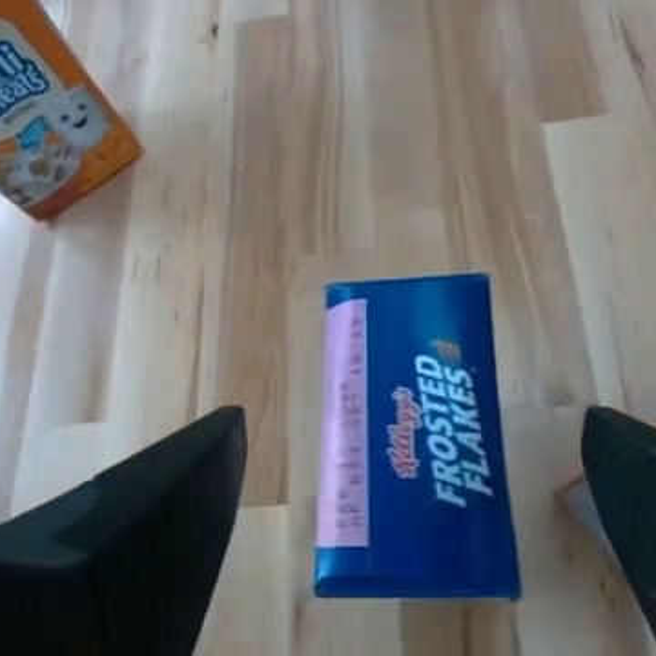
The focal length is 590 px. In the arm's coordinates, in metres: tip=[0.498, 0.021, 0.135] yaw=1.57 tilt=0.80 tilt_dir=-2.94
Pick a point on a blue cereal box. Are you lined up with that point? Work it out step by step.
Blue cereal box: pixel (420, 438)
Going straight down, the gripper lands at: (432, 453)
Offset right in the picture ≈ -0.003 m
Offset up in the picture ≈ 0.003 m
Picture right, in the arm's axes = (cos(yaw), sin(yaw)) = (cos(1.57), sin(1.57)) = (0.001, 1.000)
Picture up, in the arm's axes = (-sin(yaw), cos(yaw)) = (-1.000, 0.001)
Move = offset right × picture right + offset up × picture up = -0.003 × (0.001, 1.000) + 0.003 × (-1.000, 0.001) = (-0.003, -0.003) m
Target = tip + move = (0.498, 0.021) + (-0.003, -0.003) = (0.495, 0.018) m
Length of the move = √((-0.003)² + (-0.003)²) = 0.004 m
Lined up (within 0.02 m)? 0.004 < 0.02, so yes
